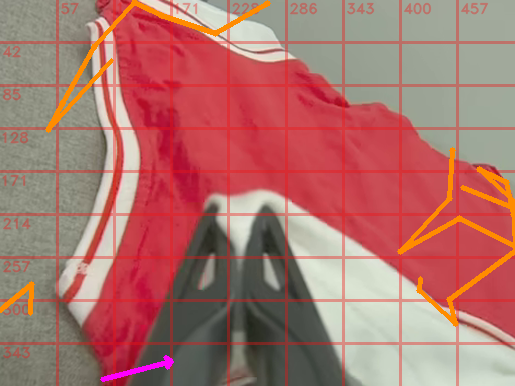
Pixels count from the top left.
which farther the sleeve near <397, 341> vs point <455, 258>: Point <455, 258>
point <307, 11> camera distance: 0.769 m
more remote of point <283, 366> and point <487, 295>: Point <487, 295>
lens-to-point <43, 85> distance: 0.248 m
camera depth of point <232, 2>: 0.738 m
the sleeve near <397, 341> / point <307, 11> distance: 0.707 m
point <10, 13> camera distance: 0.265 m
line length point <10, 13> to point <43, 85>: 0.051 m
